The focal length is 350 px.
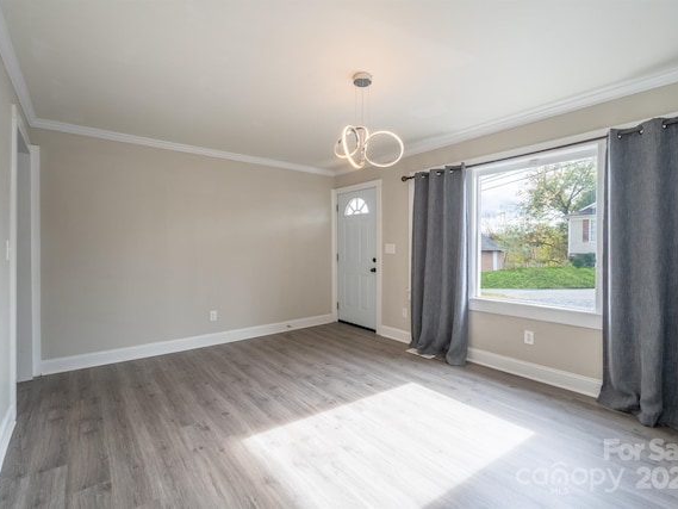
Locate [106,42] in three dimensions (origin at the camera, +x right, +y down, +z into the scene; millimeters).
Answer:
(-1378, -1259, 2088)

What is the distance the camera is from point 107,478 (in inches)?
75.2

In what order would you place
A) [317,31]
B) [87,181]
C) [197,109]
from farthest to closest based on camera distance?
[87,181] > [197,109] > [317,31]

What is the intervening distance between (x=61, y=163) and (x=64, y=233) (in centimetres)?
68

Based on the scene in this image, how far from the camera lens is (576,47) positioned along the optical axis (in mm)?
2118

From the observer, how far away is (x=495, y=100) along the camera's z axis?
2.90 meters

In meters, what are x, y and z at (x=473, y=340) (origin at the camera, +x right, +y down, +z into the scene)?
(1.44, 0.92, 3.68)

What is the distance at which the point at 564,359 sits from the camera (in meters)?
2.99

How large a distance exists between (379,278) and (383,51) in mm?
3057

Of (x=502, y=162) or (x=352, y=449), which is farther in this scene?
(x=502, y=162)

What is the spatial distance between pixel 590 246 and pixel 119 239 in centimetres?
456

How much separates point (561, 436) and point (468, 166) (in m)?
2.57

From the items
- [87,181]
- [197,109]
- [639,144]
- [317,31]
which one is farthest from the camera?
[87,181]

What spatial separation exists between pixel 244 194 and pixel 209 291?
1337 mm

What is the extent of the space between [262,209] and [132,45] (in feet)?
9.08

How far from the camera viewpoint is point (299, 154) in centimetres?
454

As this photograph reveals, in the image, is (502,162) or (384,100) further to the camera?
(502,162)

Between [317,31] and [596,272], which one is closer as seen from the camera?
[317,31]

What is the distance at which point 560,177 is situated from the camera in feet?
10.2

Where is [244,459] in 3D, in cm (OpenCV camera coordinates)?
(-56, 121, 206)

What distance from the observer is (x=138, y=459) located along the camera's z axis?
2.08 metres

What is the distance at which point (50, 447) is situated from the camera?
7.23 ft

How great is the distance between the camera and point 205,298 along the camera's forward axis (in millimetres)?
4330
